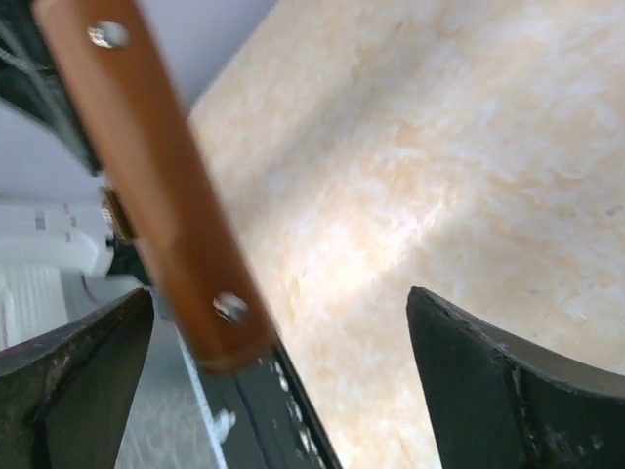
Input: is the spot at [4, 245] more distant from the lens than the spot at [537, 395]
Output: yes
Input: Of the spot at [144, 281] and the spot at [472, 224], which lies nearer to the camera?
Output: the spot at [472, 224]
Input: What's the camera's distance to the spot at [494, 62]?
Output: 15.9 inches
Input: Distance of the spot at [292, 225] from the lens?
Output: 19.5 inches
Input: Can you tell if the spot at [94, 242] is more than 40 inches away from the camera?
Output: no
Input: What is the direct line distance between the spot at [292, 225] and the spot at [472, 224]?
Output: 7.9 inches
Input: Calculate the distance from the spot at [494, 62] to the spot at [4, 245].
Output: 19.0 inches
